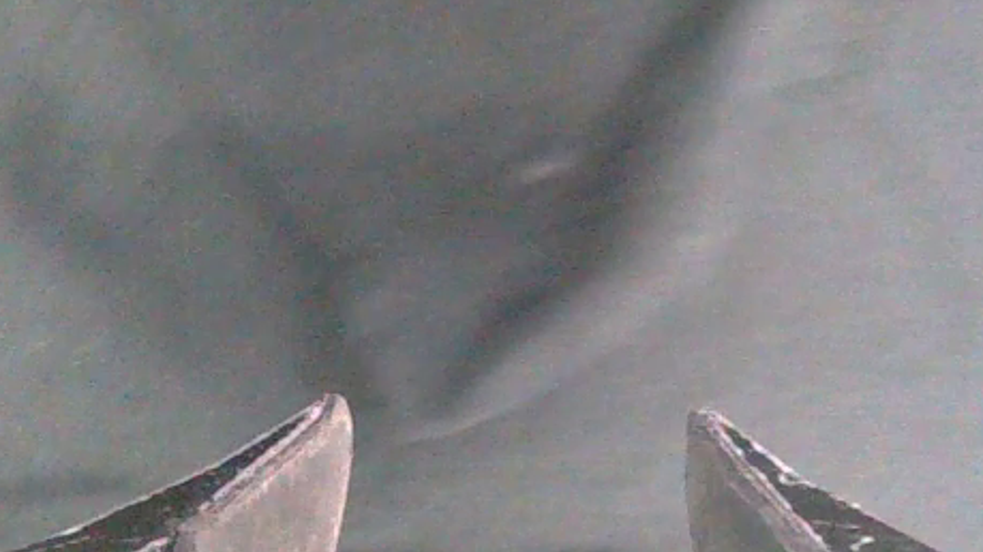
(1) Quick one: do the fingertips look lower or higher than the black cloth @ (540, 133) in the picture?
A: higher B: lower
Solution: B
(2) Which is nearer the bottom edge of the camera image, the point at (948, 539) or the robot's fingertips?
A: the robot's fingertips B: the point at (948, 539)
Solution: B
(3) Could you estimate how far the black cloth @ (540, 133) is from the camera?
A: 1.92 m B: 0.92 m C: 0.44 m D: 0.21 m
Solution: D
